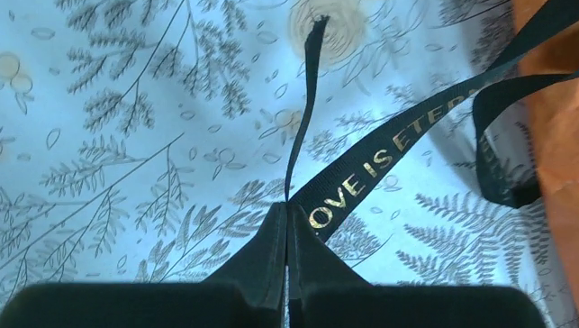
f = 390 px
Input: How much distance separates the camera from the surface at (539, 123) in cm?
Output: 18.8 cm
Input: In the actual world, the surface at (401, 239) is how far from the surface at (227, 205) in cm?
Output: 10.6 cm
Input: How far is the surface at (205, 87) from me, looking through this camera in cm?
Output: 19.8 cm
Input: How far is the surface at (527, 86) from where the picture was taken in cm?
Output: 17.2 cm
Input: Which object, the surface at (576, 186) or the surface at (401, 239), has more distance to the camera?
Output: the surface at (401, 239)
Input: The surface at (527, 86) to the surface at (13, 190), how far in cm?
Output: 25.8 cm
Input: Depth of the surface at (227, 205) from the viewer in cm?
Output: 21.6 cm
